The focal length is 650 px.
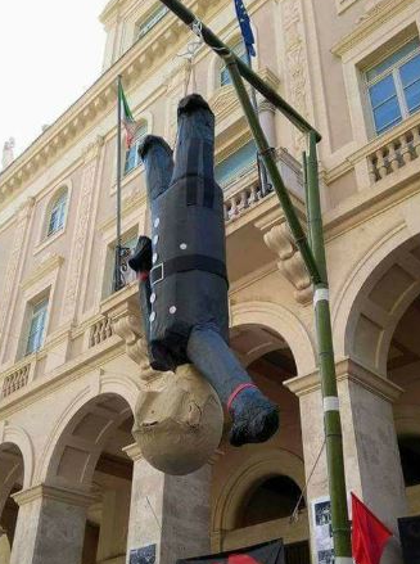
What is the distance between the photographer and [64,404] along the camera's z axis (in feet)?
45.0

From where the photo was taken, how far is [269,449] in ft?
46.4

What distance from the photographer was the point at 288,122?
12254 mm

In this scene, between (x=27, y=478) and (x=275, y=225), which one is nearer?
(x=275, y=225)

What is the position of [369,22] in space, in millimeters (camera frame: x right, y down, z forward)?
(2889, -4692, 11945)

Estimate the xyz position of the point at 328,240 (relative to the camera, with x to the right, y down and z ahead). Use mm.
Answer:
(1795, -622, 9869)

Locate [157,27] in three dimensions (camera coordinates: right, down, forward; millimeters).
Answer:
(-1405, -6809, 17853)

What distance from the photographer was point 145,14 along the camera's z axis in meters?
21.6

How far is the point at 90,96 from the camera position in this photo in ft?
63.3

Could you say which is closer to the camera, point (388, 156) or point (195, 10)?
point (388, 156)

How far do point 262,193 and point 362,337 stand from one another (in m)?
2.74

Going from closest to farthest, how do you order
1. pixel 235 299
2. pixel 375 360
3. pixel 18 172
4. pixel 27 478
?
pixel 375 360 → pixel 235 299 → pixel 27 478 → pixel 18 172

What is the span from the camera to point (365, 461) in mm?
7812

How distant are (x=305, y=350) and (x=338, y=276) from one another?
1.16 m

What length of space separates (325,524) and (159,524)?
3.23m

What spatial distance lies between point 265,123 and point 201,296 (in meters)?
9.34

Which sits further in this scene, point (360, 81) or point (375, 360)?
point (360, 81)

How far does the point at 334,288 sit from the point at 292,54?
6053 millimetres

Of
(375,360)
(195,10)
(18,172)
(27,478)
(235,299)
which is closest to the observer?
(375,360)

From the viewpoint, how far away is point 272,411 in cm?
270

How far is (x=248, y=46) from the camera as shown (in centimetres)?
961

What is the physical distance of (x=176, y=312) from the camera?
3.44m

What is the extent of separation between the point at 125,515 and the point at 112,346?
6236mm
